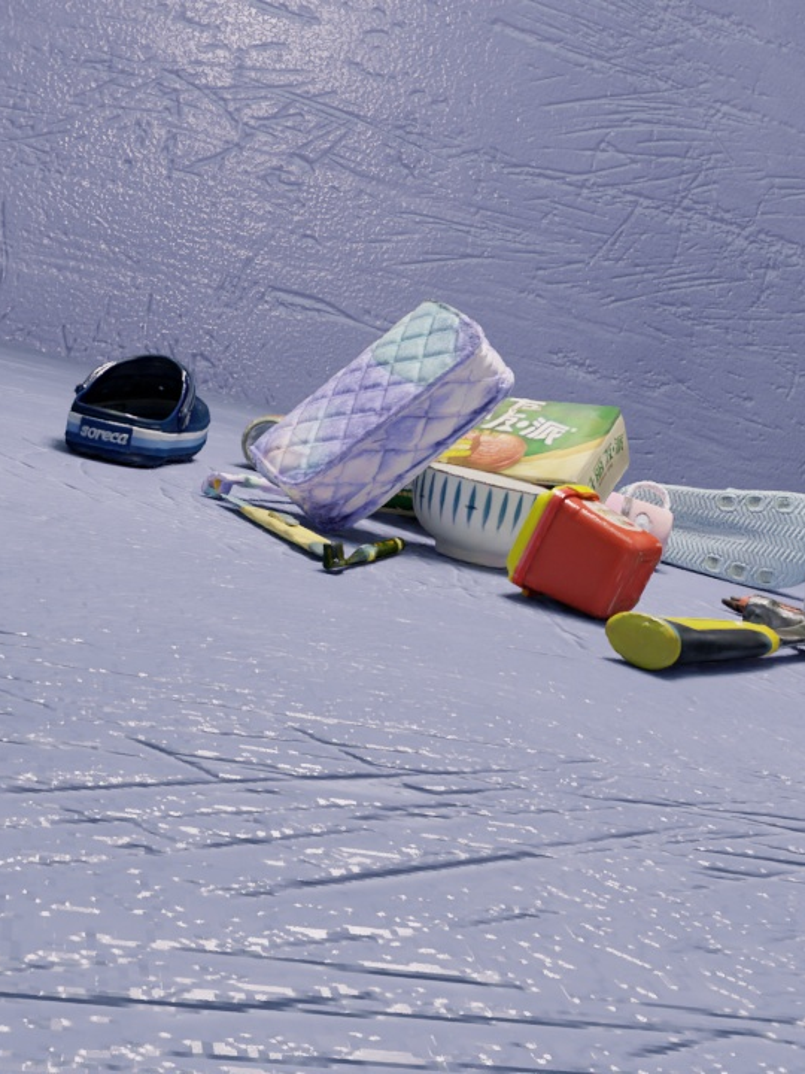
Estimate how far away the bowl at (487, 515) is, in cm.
105.9
